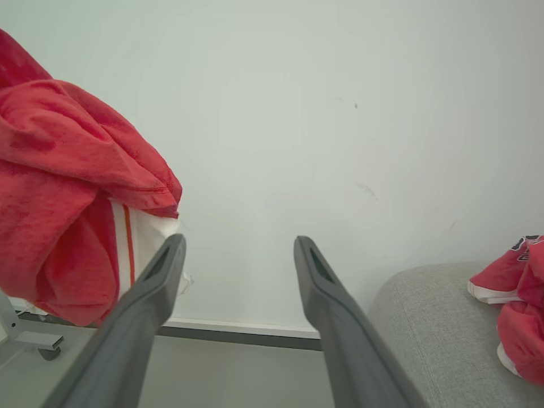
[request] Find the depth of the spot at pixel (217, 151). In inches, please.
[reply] Around 23.3 inches
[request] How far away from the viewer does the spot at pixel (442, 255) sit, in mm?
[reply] Around 602 millimetres
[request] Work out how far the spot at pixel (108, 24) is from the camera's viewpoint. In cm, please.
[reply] Around 53.5 centimetres
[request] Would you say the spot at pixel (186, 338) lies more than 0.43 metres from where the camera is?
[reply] Yes
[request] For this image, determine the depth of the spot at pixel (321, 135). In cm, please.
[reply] Around 55.3 centimetres
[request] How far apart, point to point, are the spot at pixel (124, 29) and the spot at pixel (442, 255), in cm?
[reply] Around 80.5 centimetres
